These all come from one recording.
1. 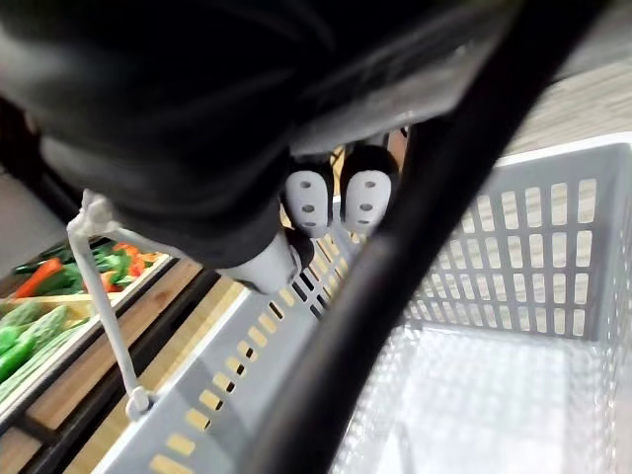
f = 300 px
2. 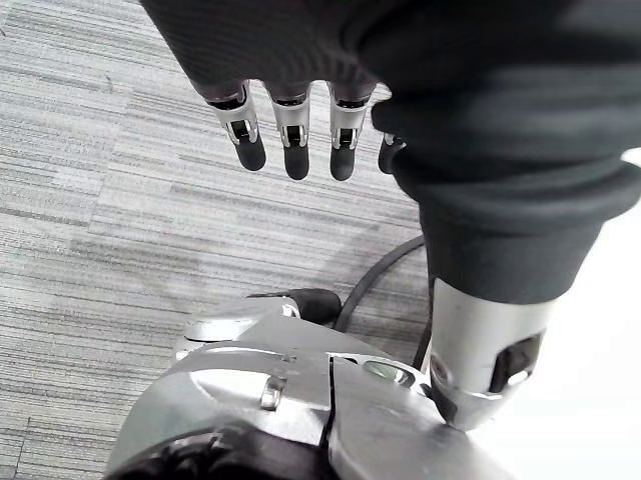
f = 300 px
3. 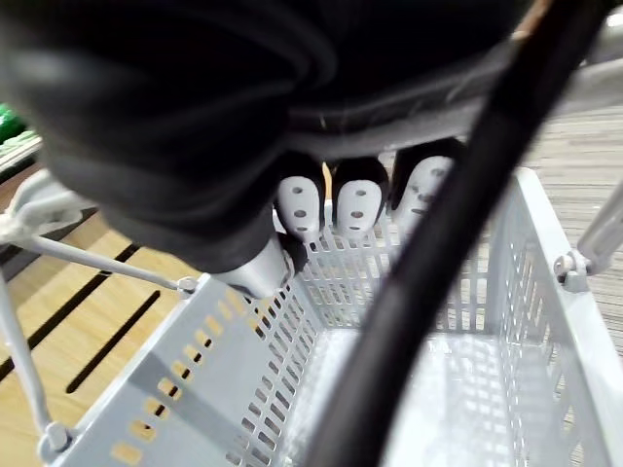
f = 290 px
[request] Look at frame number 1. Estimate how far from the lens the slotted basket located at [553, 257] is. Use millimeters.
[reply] 232
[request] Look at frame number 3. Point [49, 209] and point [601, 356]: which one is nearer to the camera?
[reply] point [601, 356]
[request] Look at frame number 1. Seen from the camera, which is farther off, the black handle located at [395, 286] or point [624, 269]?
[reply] point [624, 269]
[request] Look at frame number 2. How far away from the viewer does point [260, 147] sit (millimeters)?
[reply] 178
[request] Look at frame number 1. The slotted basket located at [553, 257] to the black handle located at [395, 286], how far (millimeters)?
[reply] 252
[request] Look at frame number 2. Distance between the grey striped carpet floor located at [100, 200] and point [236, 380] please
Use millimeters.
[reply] 593
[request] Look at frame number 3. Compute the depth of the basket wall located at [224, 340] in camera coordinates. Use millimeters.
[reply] 256
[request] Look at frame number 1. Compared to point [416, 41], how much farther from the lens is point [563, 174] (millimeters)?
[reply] 142
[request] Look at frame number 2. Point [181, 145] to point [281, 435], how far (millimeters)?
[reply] 616
